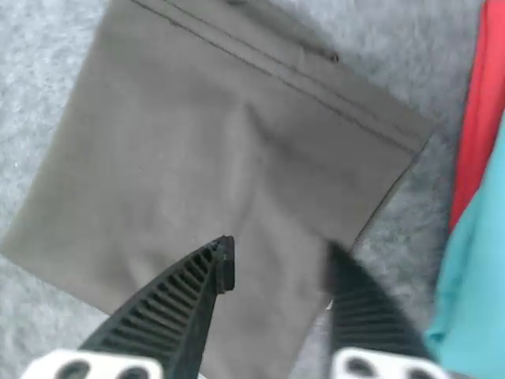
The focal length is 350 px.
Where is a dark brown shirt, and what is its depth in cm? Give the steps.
Position in the image: (198, 158)
Edges: (141, 286), (298, 21)
Span in pixels = √((298 − 141)² + (286 − 21)²) = 308 px
Actual span ≈ 16.8 cm
Distance = focal length × actual span ÷ span in pixels = 350 × 16.8 ÷ 308 = 19.1 cm
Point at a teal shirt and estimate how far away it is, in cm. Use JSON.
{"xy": [473, 309], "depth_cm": 14.3}
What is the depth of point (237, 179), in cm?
19.3
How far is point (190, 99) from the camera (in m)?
0.19
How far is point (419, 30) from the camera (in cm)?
17.9
